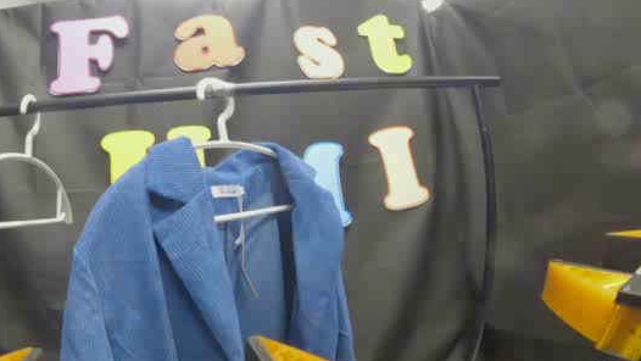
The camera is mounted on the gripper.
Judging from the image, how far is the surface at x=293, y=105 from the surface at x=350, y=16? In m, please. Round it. 0.5
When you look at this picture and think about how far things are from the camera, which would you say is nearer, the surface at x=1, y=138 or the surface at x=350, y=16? surface at x=1, y=138
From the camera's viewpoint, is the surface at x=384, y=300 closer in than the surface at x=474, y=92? No
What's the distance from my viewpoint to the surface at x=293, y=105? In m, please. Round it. 1.4
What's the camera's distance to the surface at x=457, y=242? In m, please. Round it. 1.4
